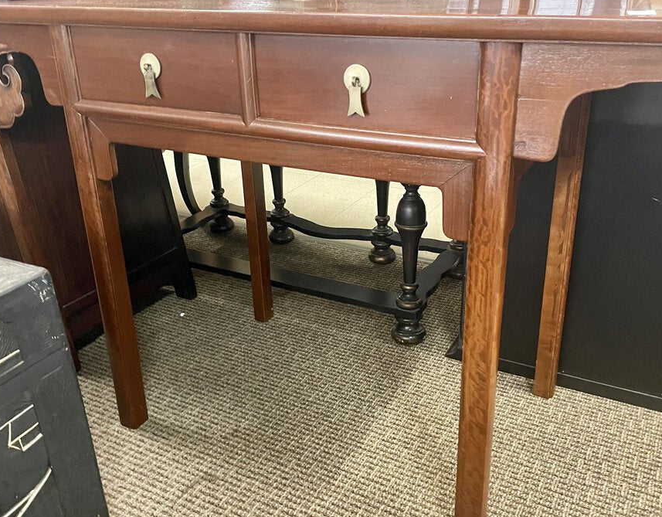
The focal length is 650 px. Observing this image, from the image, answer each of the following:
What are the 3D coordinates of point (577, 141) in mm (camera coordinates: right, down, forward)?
(441, -208, 1171)

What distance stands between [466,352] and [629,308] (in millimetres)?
555

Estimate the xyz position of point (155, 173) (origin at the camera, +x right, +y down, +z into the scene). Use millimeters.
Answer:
(-456, -221, 1709)

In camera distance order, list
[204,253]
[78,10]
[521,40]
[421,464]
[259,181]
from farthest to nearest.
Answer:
[204,253], [259,181], [421,464], [78,10], [521,40]

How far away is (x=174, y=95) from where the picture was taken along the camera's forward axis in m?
0.97

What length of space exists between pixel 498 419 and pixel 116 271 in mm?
816

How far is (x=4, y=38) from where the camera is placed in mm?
1106

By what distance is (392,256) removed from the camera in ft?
6.91

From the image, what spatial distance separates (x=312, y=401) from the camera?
141 cm

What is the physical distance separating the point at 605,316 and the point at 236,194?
6.04ft

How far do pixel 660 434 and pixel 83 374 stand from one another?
127 cm

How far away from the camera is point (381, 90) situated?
809mm

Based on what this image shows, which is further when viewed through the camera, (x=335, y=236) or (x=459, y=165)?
(x=335, y=236)

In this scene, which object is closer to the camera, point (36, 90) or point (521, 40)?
point (521, 40)

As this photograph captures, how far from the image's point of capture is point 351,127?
846 mm

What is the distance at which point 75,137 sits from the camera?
110cm

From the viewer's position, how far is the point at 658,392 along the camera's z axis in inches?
52.2

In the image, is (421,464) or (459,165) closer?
(459,165)

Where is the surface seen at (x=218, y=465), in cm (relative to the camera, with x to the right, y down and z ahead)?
(-21, 39, 123)

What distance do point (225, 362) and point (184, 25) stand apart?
0.89 meters

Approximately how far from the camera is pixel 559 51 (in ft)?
2.30

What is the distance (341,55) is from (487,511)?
0.74 metres

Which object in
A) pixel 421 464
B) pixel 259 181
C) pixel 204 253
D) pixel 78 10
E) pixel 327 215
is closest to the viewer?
pixel 78 10
